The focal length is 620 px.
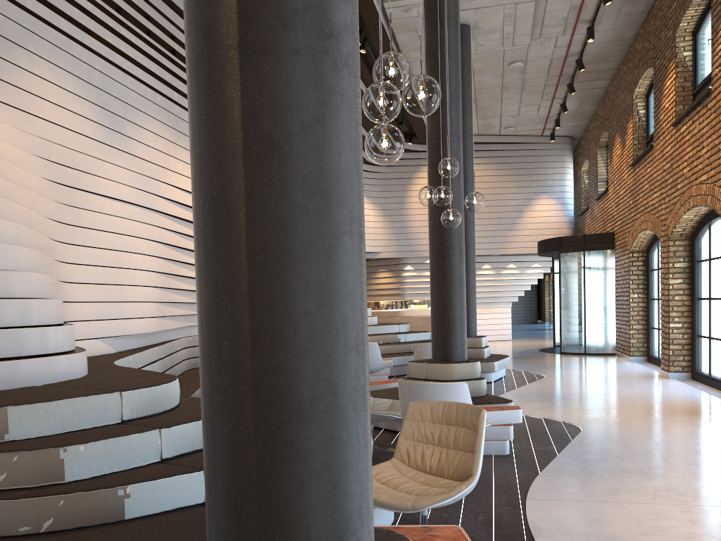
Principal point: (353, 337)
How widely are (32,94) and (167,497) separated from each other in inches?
165

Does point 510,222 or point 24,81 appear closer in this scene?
point 24,81

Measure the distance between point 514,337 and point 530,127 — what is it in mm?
7334

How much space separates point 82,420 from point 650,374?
9.72 meters

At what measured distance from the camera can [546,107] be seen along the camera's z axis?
15.7 meters

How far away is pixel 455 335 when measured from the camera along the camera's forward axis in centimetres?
645

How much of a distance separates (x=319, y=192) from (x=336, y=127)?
142 millimetres

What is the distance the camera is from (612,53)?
12.3 meters

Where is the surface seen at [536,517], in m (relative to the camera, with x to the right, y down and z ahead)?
(1.12, 1.10, 3.79)

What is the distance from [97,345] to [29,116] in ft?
7.11

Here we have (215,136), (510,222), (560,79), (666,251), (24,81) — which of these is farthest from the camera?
(510,222)

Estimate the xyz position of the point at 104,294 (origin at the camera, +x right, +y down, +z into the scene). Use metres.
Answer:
(-2.52, -0.43, 6.30)

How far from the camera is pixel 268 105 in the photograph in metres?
1.18

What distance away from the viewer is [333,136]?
1236 millimetres

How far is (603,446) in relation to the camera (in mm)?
5543

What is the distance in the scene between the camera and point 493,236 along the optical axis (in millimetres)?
18601

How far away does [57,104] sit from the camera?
5.69 m

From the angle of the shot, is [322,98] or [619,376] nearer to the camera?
[322,98]

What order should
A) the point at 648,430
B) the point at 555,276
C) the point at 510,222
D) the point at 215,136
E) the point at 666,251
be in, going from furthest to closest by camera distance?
the point at 510,222 → the point at 555,276 → the point at 666,251 → the point at 648,430 → the point at 215,136

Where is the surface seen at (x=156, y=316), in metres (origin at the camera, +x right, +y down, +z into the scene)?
(-2.37, -0.25, 7.49)

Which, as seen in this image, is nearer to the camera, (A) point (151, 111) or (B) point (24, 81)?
(B) point (24, 81)

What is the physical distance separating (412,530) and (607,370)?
31.8ft

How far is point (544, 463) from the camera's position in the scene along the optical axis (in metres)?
5.06
